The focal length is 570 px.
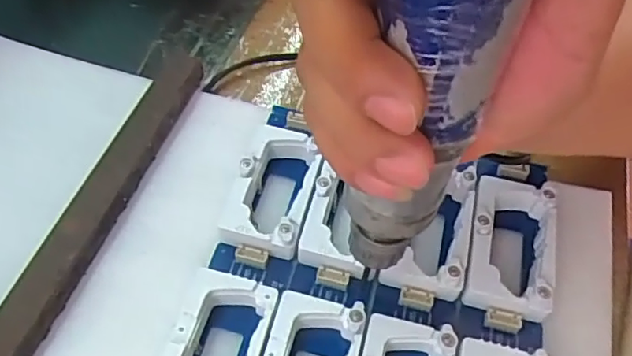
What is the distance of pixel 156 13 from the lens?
1.351ft

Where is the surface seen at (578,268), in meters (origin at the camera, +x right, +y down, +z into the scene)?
(0.139, 0.048, 0.300)

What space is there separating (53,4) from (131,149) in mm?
198

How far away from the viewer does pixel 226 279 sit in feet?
0.852

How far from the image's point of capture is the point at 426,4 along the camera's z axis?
0.458ft

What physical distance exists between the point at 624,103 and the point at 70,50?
14.49 inches

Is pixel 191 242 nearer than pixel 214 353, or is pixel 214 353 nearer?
pixel 214 353

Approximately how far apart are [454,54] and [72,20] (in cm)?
36.3

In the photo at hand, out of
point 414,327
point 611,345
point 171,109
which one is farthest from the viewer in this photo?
point 171,109

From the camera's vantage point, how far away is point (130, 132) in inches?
12.20

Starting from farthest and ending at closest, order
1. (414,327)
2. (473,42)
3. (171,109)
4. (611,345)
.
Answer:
1. (171,109)
2. (611,345)
3. (414,327)
4. (473,42)

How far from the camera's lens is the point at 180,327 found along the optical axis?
249 mm

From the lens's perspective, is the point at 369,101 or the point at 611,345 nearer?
the point at 369,101

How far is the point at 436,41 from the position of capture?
14.5cm

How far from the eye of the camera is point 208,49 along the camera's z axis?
1.283ft

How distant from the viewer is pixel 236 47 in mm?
392

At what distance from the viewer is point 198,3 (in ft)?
1.373

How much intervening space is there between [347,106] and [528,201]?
17.4cm

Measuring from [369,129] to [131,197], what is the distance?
0.604 feet

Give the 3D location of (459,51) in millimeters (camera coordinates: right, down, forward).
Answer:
(37, -33, 146)

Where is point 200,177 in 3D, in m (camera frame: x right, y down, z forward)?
(-0.064, 0.000, 0.313)

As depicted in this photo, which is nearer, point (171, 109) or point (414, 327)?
point (414, 327)

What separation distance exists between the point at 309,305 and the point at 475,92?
135mm
